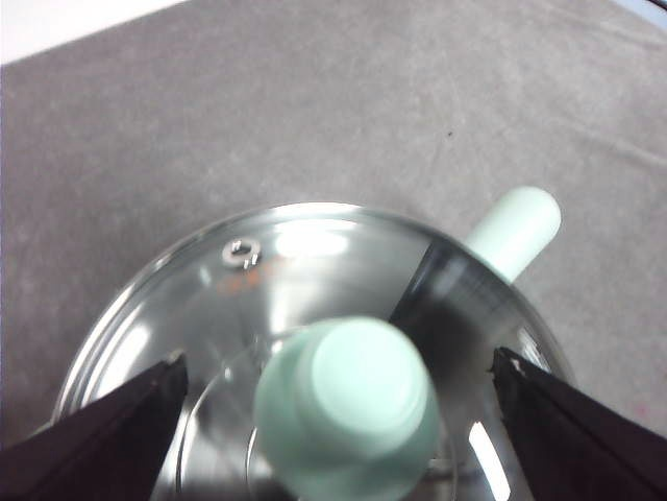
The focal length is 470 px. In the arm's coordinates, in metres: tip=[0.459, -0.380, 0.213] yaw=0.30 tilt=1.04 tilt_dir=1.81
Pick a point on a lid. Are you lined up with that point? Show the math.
Lid: at (223, 296)
Spot straight below the gripper: (345, 364)
Gap right in the image ≈ -0.040 m
Gap up in the image ≈ 0.037 m
Image right, in the arm's axes = (cos(yaw), sin(yaw)) = (cos(0.30), sin(0.30)) = (0.955, 0.296)
Image up, in the arm's axes = (-sin(yaw), cos(yaw)) = (-0.296, 0.955)
Move = gap right × image right + gap up × image up = -0.040 × (0.955, 0.296) + 0.037 × (-0.296, 0.955) = (-0.049, 0.023) m
Goal = tip + move = (0.459, -0.380) + (-0.049, 0.023) = (0.410, -0.357) m
Distance to move = √((-0.049)² + 0.023²) = 0.054 m
Lined up (within 0.02 m)? 0.054 ≥ 0.02, so no
